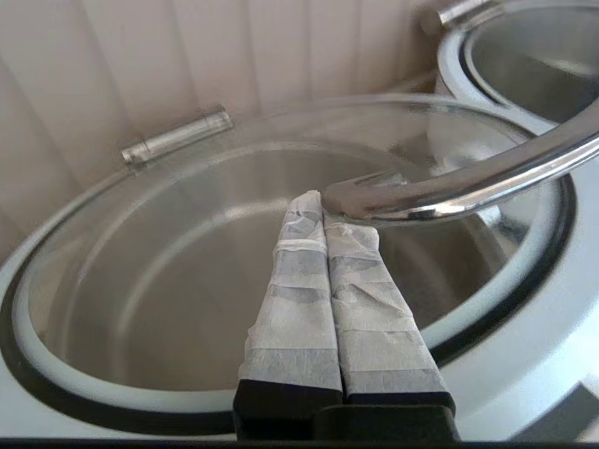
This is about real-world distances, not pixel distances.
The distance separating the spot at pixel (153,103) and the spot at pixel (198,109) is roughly 2.0 in.
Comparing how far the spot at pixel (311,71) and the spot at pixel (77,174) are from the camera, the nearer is the spot at pixel (77,174).
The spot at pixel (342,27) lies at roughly 20.0 in from the camera.
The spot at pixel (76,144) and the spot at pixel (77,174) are 1.4 in apart.
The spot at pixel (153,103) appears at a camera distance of 16.9 in.
